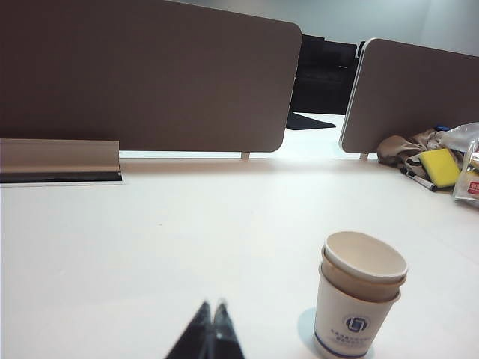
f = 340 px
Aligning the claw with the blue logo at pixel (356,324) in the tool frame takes 11cm to the right and 18cm down.
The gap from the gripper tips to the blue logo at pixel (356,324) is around 25cm.
